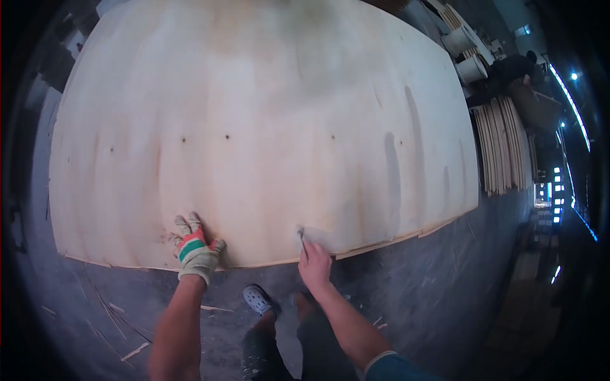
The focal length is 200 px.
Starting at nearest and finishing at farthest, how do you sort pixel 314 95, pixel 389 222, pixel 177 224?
1. pixel 177 224
2. pixel 314 95
3. pixel 389 222

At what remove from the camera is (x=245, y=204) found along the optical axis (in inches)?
20.51

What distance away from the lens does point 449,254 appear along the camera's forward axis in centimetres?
180.3

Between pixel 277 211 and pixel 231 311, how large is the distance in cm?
89.2

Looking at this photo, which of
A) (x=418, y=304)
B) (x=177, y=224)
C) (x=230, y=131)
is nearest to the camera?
(x=177, y=224)

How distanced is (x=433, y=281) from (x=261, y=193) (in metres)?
2.273

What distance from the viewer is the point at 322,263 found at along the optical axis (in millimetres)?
463

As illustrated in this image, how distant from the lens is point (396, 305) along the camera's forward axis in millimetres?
1501

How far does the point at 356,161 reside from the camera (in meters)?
0.633

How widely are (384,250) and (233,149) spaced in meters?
1.328

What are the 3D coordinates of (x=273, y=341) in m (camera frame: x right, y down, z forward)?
(-0.138, 0.659, 0.614)

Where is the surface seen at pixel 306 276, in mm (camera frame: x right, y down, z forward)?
(1, 233, 459)

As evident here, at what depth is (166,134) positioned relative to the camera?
1.437 feet

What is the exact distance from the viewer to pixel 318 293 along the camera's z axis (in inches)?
16.94

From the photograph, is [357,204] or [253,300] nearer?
[357,204]

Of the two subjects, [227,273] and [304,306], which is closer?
[304,306]

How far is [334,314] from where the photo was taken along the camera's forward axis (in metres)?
0.385

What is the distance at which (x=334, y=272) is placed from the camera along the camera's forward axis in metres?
1.193

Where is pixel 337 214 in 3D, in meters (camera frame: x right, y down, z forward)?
(0.098, 0.094, 0.609)

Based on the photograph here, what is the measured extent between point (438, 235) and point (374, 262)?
0.944 m

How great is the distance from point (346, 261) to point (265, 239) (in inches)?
34.07

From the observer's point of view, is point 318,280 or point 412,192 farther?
point 412,192

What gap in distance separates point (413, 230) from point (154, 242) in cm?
95.7
